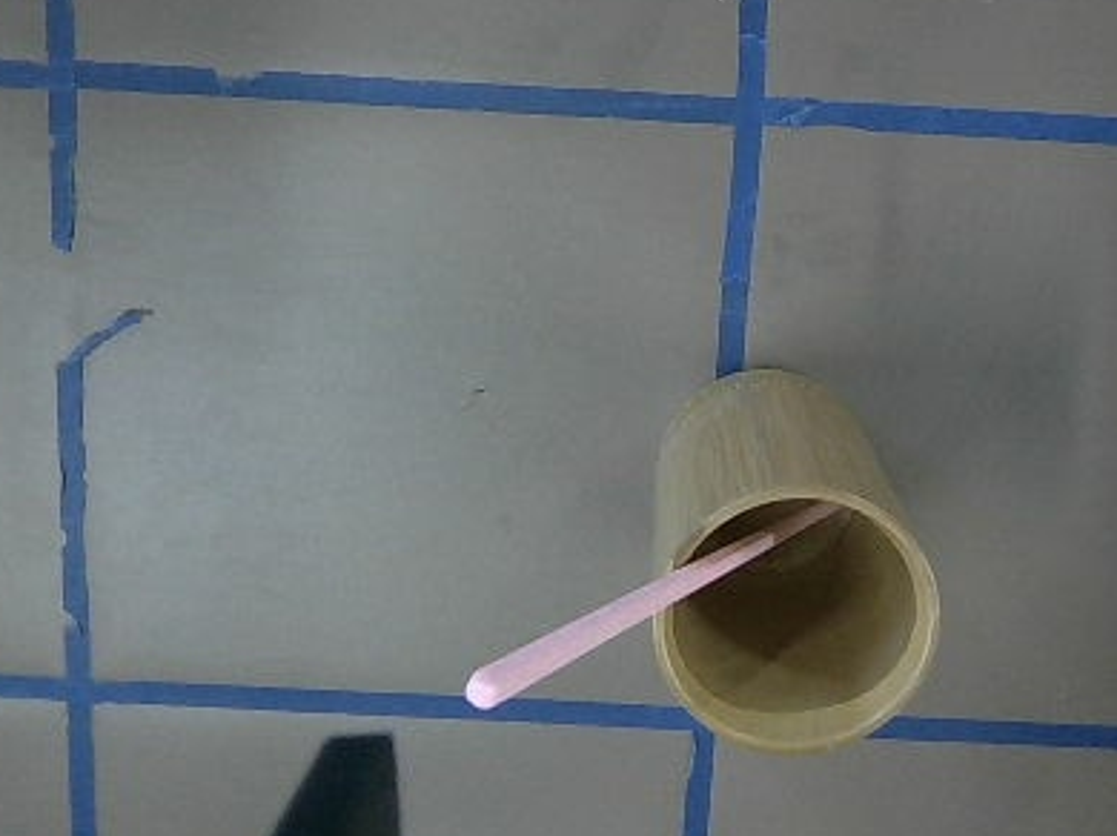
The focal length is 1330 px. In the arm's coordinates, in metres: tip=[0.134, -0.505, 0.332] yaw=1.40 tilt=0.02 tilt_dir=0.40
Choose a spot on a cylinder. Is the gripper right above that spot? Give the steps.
Cylinder: pixel (763, 442)
Spot straight below the gripper: (719, 315)
Gap right in the picture: about 0.011 m
Gap up in the picture: about -0.027 m
Picture right, in the arm's axes = (cos(yaw), sin(yaw)) = (cos(1.40), sin(1.40)) = (0.170, 0.985)
Picture up, in the arm's axes = (-sin(yaw), cos(yaw)) = (-0.985, 0.170)
Move = gap right * picture right + gap up * picture up = 0.011 * (0.170, 0.985) + (-0.027) * (-0.985, 0.170) = (0.028, 0.006) m
New position = tip + move = (0.134, -0.505) + (0.028, 0.006) = (0.162, -0.499) m
Length of the move = sqrt(0.028^2 + 0.006^2) = 0.029 m
Lined up (within 0.02 m)? 0.029 >= 0.02, so no
